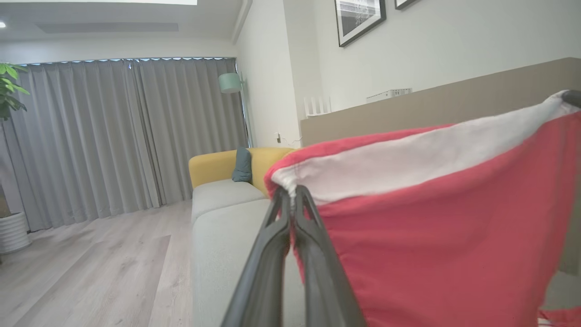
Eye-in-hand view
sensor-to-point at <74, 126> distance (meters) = 2.81
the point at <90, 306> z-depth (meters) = 1.17
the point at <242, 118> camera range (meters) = 3.69
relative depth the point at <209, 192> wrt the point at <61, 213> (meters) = -0.81
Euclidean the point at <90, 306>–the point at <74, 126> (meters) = 2.75
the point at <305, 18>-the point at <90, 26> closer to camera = point at <305, 18>
